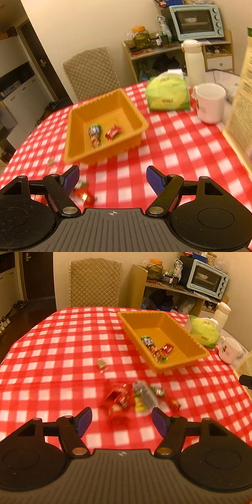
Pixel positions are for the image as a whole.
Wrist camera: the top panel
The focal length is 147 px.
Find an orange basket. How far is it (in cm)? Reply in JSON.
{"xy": [139, 119], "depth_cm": 36.0}
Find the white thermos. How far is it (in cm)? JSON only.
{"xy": [193, 60], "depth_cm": 37.8}
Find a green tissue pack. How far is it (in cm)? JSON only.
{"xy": [169, 93], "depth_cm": 38.8}
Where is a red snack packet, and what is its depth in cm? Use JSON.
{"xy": [112, 132], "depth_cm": 42.9}
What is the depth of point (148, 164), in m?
0.315
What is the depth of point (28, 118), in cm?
240.0
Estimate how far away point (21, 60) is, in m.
2.331
